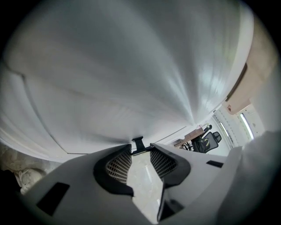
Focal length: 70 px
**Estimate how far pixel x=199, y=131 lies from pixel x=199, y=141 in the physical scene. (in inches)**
21.3 inches.

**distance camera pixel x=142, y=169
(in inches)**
22.8 inches.

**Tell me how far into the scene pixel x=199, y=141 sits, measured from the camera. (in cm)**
133.8 centimeters.

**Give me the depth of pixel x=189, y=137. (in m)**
1.222 meters.

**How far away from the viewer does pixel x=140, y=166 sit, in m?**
0.593 meters.

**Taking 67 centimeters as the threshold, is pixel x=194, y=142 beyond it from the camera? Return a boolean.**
True

